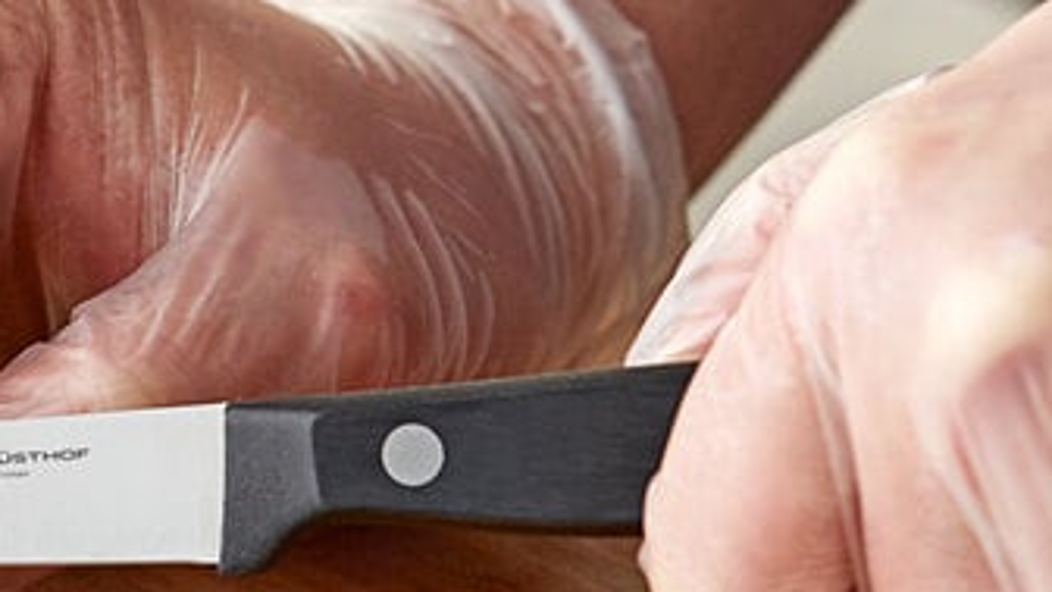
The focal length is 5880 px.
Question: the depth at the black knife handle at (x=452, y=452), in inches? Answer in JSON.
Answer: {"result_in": 27.6}

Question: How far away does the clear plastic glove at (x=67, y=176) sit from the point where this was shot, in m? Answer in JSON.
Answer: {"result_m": 0.750}

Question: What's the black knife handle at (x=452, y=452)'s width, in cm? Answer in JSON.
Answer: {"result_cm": 1.6}

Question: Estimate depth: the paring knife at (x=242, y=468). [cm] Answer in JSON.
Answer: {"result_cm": 70.7}

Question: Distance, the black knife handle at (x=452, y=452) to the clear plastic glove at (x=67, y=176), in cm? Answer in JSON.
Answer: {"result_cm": 7.7}

